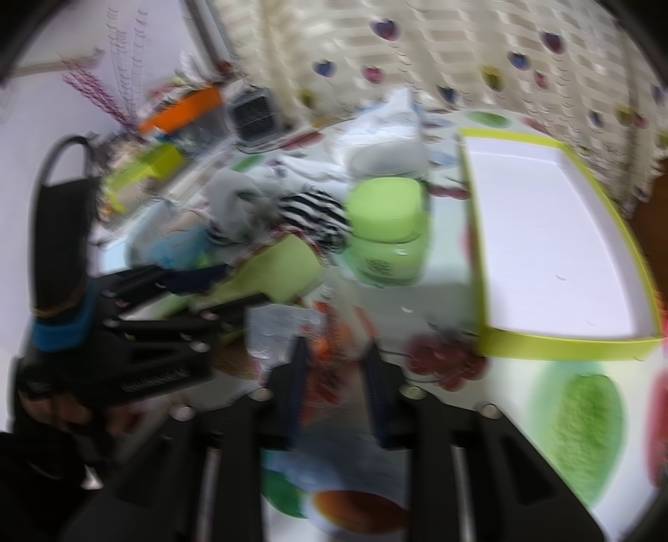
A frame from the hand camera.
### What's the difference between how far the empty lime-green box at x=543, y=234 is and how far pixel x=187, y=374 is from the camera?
6.1 cm

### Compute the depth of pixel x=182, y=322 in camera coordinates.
12.1 cm

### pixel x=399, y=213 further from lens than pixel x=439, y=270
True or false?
false

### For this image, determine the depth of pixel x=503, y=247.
16.8 cm

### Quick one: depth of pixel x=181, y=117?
56.0 cm

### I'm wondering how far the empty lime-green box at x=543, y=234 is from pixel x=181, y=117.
87.5 cm

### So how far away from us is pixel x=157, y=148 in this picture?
55.3 cm

